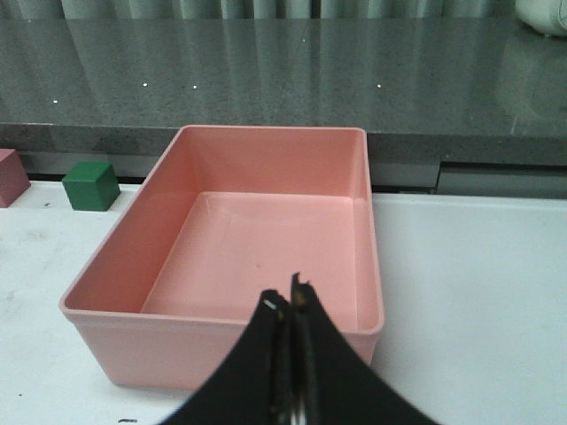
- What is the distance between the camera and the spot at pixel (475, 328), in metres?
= 0.422
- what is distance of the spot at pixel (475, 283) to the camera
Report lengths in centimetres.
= 46.9
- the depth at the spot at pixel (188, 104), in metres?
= 0.648
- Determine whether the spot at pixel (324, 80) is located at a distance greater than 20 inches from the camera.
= Yes.
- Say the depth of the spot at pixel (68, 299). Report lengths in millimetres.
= 336
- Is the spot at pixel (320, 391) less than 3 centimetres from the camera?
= No.
